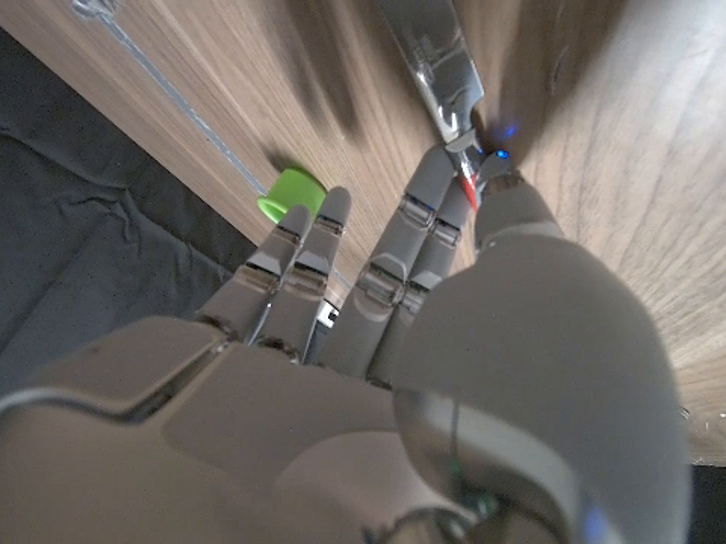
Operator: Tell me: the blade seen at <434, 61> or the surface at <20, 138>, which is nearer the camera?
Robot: the blade seen at <434, 61>
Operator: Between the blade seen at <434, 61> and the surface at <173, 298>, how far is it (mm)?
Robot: 620 mm
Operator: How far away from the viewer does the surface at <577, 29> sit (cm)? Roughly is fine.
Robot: 9 cm
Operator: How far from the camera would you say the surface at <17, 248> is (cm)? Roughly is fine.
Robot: 43 cm
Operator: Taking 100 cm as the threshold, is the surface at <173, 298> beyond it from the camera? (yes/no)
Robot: no
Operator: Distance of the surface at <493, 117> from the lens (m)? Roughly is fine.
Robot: 0.12 m
